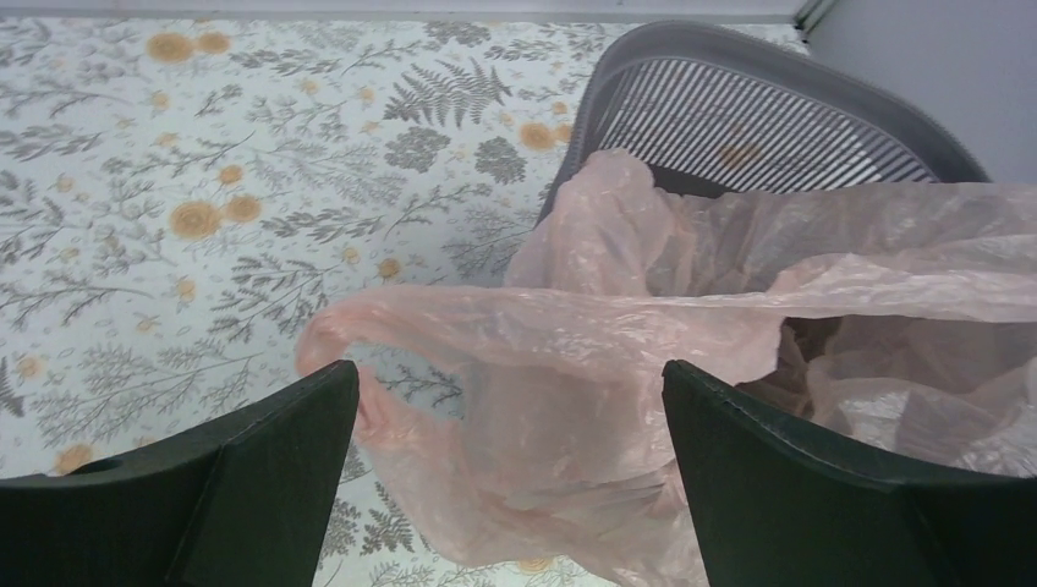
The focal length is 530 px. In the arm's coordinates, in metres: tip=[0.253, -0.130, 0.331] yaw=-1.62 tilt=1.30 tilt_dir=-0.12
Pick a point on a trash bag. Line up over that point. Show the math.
Trash bag: pixel (844, 299)
Spot straight below the gripper: (485, 396)
Gap right in the image ≈ 0.117 m
Gap up in the image ≈ 0.031 m
Image right, in the arm's axes = (cos(yaw), sin(yaw)) = (cos(-1.62), sin(-1.62)) = (-0.049, -0.999)
Image up, in the arm's axes = (-sin(yaw), cos(yaw)) = (0.999, -0.049)
Move = gap right * image right + gap up * image up = 0.117 * (-0.049, -0.999) + 0.031 * (0.999, -0.049) = (0.025, -0.118) m
New position = tip + move = (0.253, -0.130) + (0.025, -0.118) = (0.278, -0.248) m
Length of the move = sqrt(0.025^2 + (-0.118)^2) = 0.121 m
Lined up before moving (within 0.02 m)? 0.121 >= 0.02, so no
